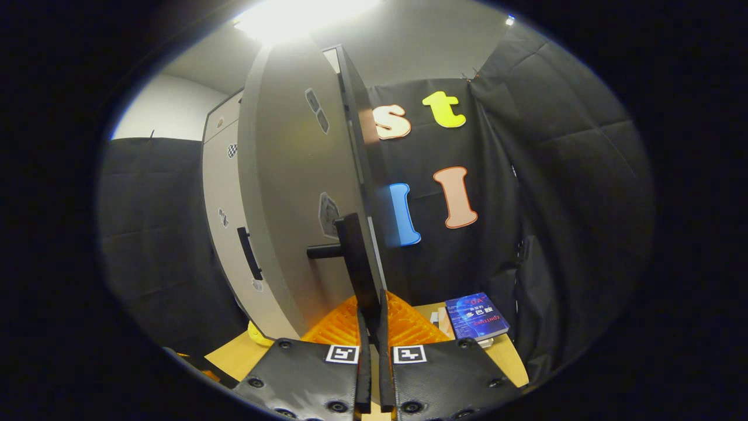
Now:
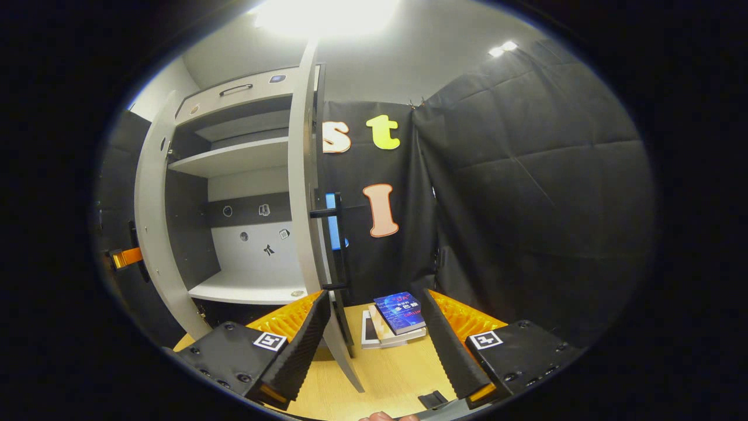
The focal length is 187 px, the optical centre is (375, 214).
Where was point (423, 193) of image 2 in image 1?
[502, 174]
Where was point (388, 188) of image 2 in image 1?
[462, 171]
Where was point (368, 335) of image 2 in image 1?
hidden
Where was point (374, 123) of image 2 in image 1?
[431, 101]
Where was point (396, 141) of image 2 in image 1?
[461, 118]
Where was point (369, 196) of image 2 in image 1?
[441, 182]
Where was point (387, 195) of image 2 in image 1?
[462, 179]
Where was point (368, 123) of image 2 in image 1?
[424, 101]
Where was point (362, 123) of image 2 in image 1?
[418, 103]
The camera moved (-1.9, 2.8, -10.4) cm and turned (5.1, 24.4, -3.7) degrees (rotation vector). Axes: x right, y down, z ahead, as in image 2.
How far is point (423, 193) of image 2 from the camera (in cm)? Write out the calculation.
Match in image 1: (502, 174)
Lens distortion: too large to triangulate
Depth ~ 107.2 cm
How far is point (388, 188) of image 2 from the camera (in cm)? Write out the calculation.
Match in image 1: (462, 171)
Lens distortion: too large to triangulate
Depth ~ 102.1 cm
